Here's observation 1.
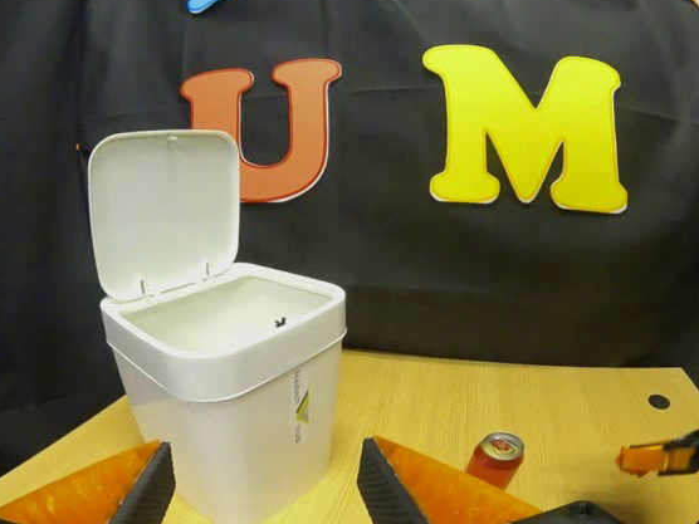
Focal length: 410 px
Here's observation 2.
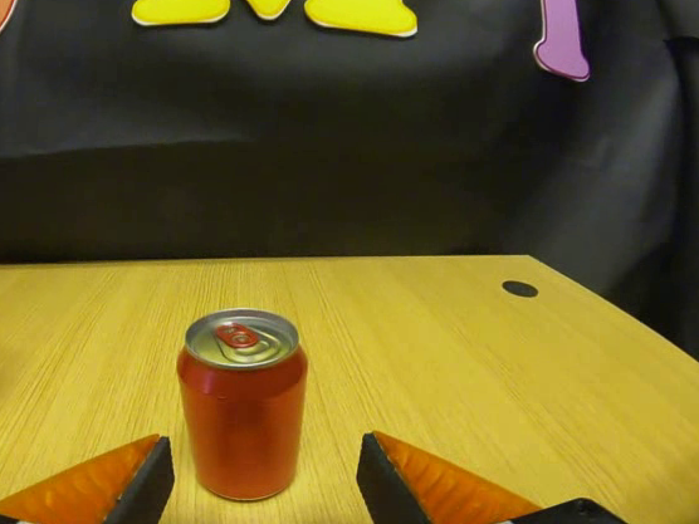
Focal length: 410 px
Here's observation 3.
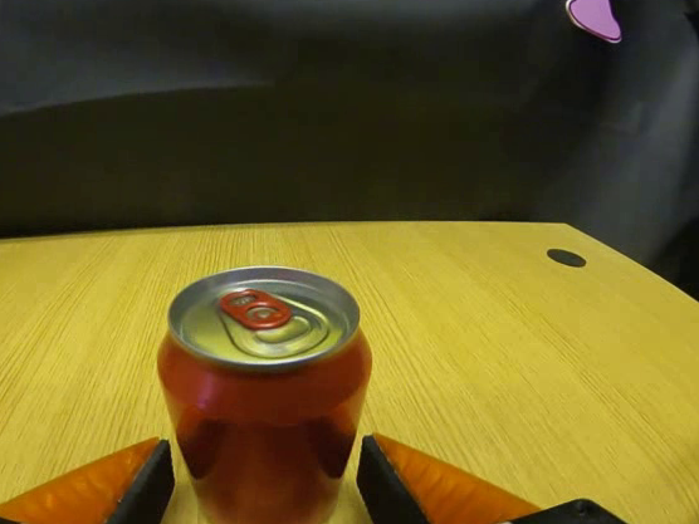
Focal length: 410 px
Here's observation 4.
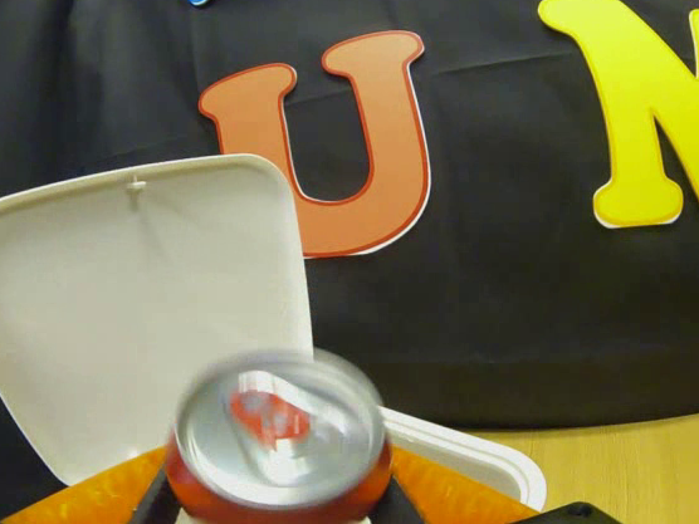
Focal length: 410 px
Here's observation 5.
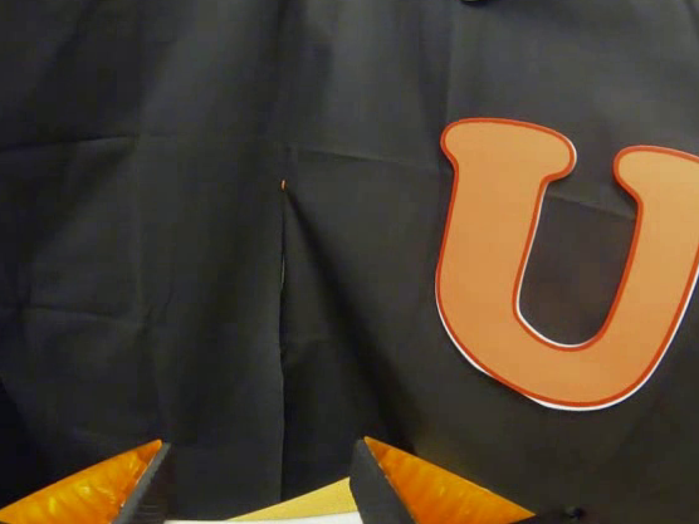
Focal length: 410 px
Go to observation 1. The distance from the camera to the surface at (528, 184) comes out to 58.8 centimetres.
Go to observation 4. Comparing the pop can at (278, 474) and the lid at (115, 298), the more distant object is the lid.
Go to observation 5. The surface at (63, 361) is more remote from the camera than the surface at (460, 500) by 52.9 centimetres.
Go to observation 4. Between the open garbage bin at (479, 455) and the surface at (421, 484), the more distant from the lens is the open garbage bin at (479, 455).
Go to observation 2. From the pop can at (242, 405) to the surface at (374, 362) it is 18.3 centimetres.
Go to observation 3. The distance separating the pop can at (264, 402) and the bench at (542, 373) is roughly 21.1 centimetres.
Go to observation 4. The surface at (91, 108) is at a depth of 54.5 centimetres.
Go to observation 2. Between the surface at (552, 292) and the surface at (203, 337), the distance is 50.4 centimetres.
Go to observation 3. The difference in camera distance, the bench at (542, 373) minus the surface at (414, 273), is -12.9 centimetres.
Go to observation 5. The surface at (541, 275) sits 36.4 centimetres from the camera.
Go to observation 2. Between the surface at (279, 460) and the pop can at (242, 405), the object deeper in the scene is the surface at (279, 460).
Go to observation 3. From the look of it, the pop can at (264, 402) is 8.7 centimetres from the camera.
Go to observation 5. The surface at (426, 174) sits 46.6 centimetres from the camera.
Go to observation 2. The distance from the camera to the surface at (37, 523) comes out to 5.7 centimetres.
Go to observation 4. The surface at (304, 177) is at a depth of 47.6 centimetres.
